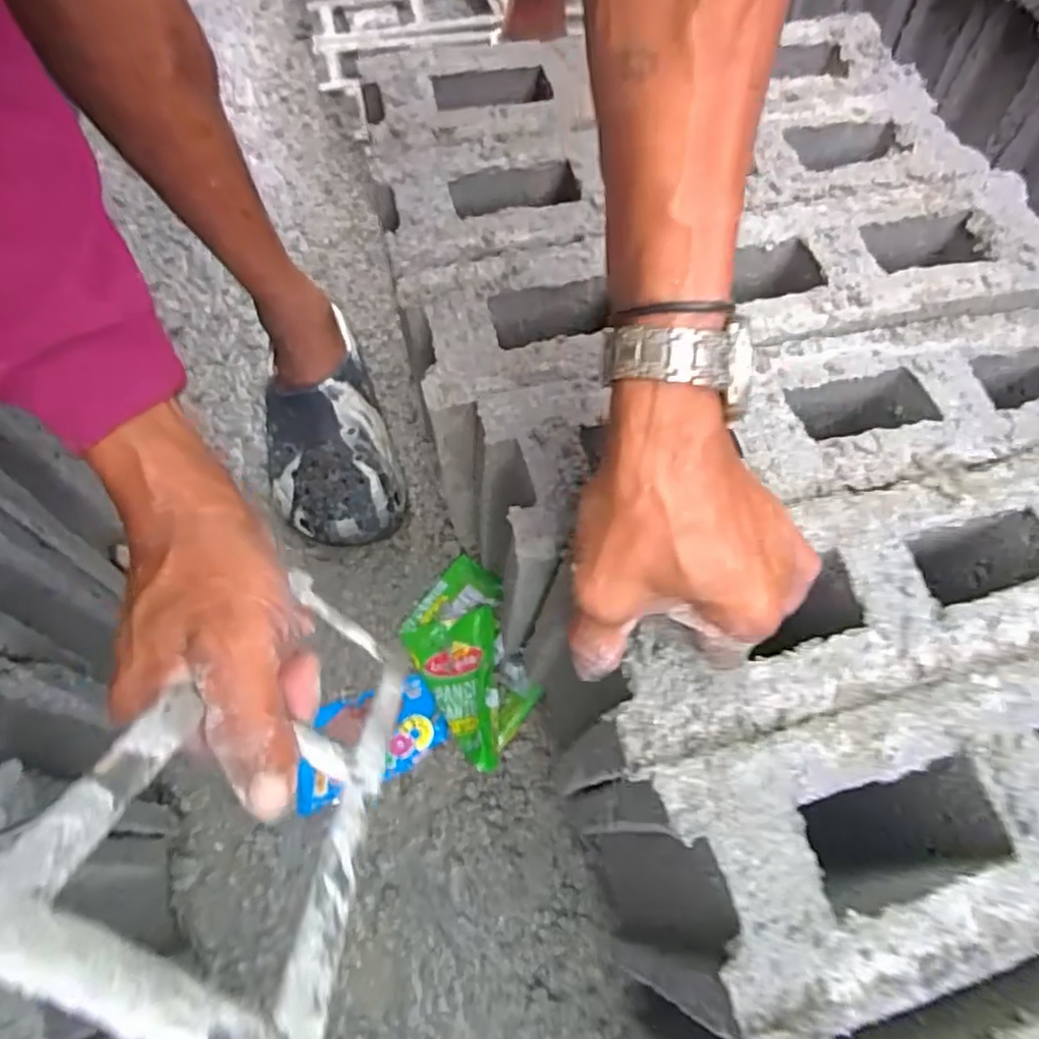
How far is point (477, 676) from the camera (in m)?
0.512
